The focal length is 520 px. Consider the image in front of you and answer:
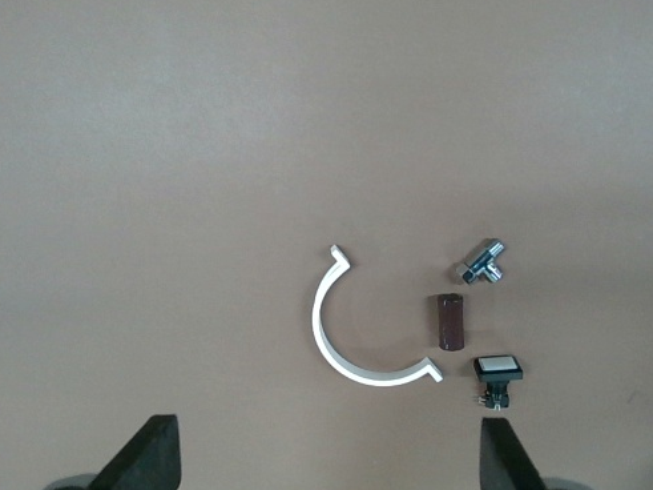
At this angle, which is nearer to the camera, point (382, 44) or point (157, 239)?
point (382, 44)

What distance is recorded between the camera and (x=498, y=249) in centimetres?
56.6

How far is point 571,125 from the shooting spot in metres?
0.553

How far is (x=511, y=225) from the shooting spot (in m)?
0.576

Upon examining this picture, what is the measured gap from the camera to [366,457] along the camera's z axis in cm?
63.8

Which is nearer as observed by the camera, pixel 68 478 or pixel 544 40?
pixel 544 40

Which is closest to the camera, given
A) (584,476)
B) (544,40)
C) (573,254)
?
(544,40)

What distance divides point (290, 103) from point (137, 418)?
0.422 metres

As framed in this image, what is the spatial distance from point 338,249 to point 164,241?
20.0 cm

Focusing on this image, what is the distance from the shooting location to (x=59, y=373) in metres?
0.639

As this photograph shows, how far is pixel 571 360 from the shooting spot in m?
0.602

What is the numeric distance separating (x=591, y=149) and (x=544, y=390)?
0.292 metres

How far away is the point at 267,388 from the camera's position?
0.628 meters

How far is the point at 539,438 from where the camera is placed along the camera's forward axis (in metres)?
0.622

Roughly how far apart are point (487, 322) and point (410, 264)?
4.62 inches

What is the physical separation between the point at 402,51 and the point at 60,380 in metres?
0.554

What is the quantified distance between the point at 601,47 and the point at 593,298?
0.282 meters

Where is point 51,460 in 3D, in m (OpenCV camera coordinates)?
(-0.343, 0.269, 0.660)

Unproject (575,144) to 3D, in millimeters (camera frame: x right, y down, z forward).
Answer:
(277, -112, 556)

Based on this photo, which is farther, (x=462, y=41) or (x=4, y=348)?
(x=4, y=348)

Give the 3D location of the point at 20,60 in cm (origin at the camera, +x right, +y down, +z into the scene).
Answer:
(-32.7, -19.7, 57.4)

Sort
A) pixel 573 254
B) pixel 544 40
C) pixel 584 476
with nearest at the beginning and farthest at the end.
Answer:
pixel 544 40
pixel 573 254
pixel 584 476

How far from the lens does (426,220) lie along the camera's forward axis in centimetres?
58.1
